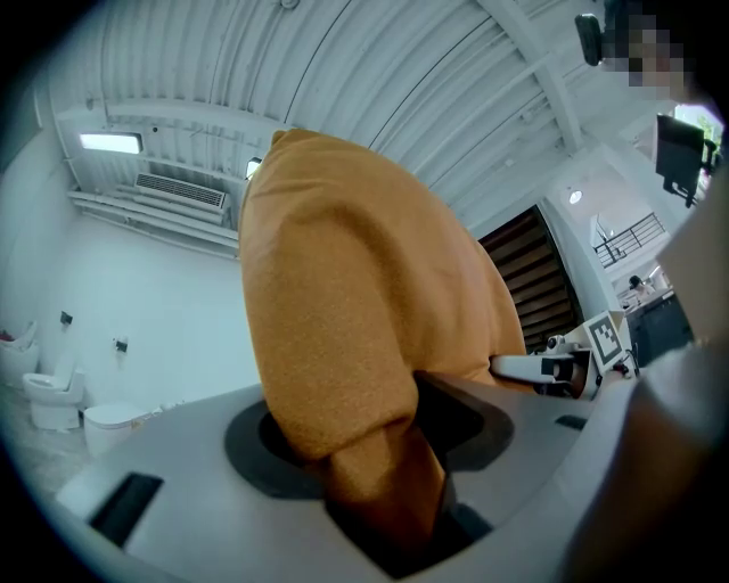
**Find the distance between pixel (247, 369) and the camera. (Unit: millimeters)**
1540 mm, roughly.

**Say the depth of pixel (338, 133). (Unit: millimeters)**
1111 mm or so.

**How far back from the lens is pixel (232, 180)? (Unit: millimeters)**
Approximately 1141 mm.

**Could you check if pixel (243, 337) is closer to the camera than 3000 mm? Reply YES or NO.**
YES

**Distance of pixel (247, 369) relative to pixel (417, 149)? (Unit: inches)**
The distance is about 108 in.

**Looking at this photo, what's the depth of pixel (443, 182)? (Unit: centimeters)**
151 cm or so.

